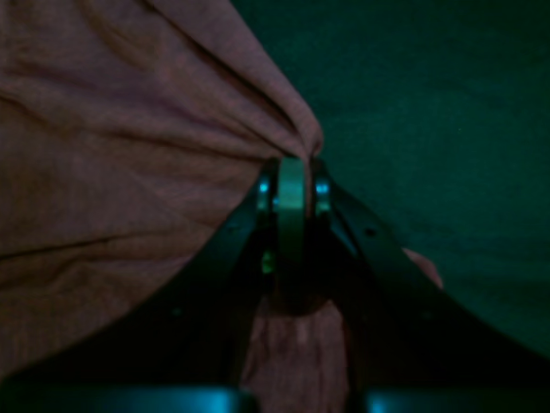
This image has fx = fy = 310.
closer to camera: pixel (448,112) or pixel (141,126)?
pixel (141,126)
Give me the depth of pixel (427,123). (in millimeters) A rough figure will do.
~158 mm
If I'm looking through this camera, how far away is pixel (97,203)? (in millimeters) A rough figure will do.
~136 mm
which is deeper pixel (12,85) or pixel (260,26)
pixel (260,26)
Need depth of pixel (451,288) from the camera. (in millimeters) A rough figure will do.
~156 mm
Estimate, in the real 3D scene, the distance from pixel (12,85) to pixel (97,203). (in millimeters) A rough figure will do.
~59 mm
